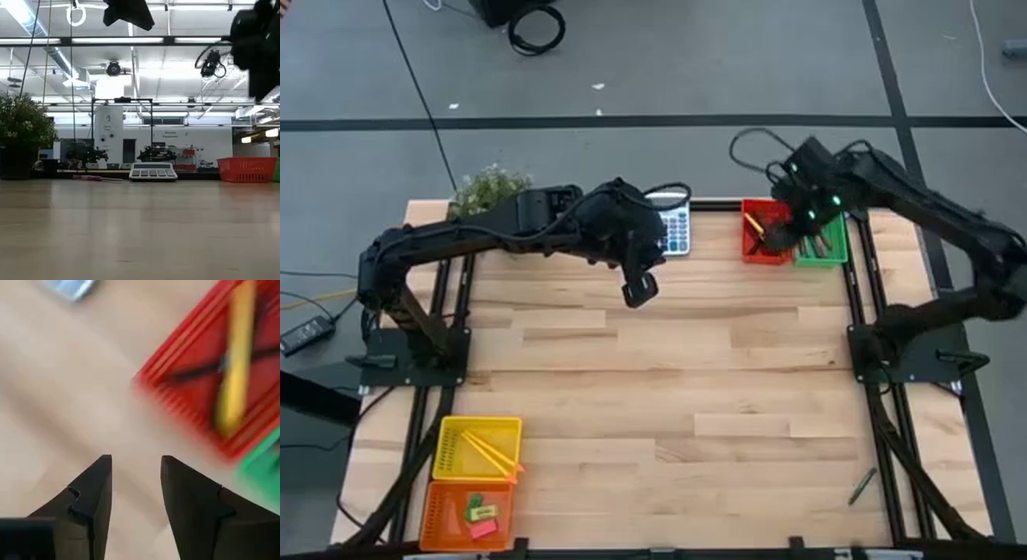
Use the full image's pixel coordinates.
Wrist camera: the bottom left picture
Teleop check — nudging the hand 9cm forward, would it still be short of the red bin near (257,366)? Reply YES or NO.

YES

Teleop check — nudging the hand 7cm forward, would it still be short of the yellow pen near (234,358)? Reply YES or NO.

YES

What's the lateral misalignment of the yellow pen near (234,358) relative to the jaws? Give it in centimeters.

10.0cm right or so.

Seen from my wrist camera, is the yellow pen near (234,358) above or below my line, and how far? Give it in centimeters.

2.9cm up in the tool frame.

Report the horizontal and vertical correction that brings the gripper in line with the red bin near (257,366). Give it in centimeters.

Move 13.1cm right and 2.0cm up to align with the red bin near (257,366).

